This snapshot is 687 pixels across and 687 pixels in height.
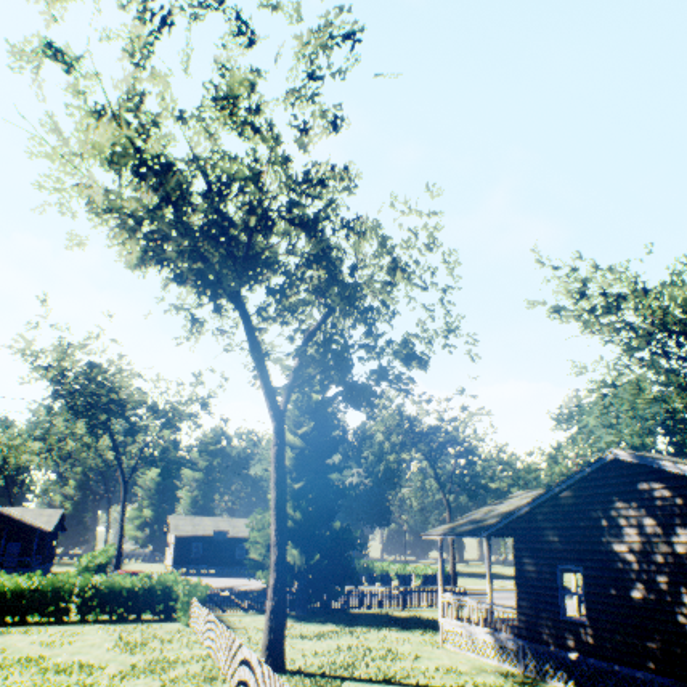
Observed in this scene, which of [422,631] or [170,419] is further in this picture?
[170,419]

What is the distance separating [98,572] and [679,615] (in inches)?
1646

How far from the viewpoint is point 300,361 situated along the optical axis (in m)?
20.4

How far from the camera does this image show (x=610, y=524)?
14.0 meters

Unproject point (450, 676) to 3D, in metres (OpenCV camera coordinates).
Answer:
(3.43, 10.71, 15.38)

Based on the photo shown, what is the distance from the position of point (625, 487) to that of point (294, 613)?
21.4 metres

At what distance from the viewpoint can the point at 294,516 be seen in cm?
2846

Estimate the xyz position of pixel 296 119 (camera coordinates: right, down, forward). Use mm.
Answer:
(-1250, -5884, 14458)

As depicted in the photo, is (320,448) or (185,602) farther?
(320,448)

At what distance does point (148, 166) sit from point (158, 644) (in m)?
18.0

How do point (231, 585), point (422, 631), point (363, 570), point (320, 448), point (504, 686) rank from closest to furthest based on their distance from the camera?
1. point (504, 686)
2. point (422, 631)
3. point (320, 448)
4. point (231, 585)
5. point (363, 570)

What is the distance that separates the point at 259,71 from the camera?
16.8m

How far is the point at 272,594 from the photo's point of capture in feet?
53.5

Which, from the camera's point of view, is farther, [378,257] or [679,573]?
[378,257]

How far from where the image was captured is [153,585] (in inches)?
1008

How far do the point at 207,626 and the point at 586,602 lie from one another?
13.3 meters

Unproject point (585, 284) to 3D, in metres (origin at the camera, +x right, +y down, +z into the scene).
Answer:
(16.66, -3.87, 35.68)

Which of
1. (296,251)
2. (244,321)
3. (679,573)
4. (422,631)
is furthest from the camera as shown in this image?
(422,631)

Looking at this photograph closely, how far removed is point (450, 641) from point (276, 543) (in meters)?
8.99

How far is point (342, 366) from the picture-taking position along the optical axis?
18.9m

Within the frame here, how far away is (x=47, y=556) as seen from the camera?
51.6 m

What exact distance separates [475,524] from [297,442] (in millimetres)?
12750

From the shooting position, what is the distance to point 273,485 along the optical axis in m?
17.8
